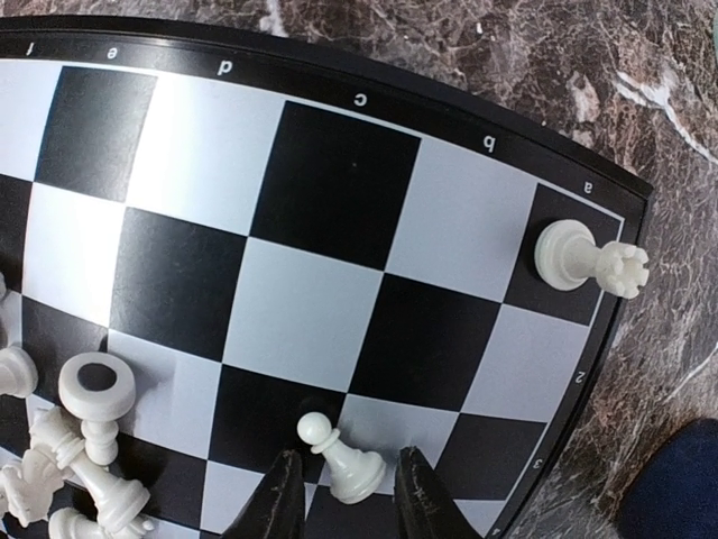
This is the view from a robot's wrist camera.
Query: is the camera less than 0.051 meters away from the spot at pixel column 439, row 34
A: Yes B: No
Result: B
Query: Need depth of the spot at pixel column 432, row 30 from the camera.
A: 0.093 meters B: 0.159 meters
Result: A
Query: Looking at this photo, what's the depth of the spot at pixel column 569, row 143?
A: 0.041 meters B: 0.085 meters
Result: B
